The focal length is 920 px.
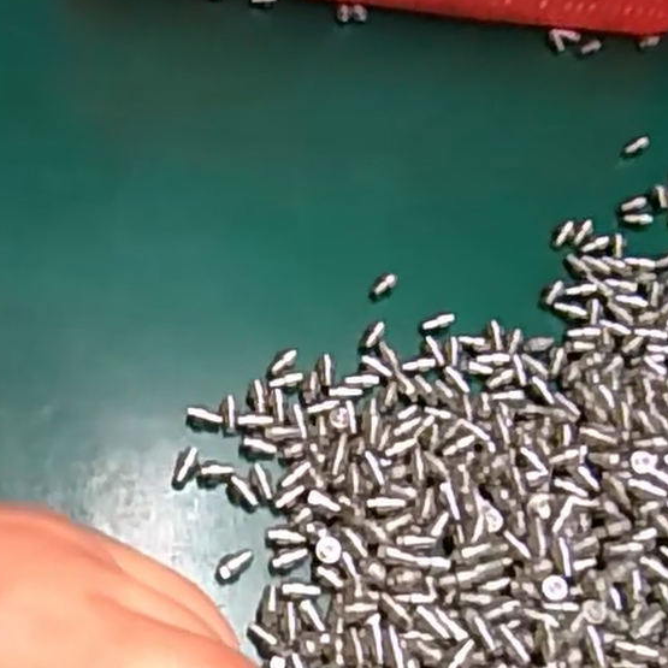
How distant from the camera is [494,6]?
1.203 feet

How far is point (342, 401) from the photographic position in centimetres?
26.8

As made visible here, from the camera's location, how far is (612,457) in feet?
0.869

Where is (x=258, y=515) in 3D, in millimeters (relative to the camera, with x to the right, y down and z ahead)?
(-21, 48, 247)

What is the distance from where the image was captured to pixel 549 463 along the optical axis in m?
0.265

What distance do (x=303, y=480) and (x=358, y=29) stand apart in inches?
7.87

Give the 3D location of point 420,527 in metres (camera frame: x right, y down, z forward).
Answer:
(0.021, 0.050, 0.248)

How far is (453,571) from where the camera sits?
24.3 cm

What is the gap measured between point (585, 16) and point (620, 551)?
0.220 metres

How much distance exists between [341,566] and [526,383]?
0.278ft

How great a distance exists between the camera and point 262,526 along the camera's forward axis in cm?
24.5

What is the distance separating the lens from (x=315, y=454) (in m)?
0.254

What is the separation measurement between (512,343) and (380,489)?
0.070 meters

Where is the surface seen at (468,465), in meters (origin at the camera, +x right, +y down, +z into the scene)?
(0.035, 0.035, 0.260)

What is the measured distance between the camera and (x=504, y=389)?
28.3cm

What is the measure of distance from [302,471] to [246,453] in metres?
0.016

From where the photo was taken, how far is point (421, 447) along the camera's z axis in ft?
0.861
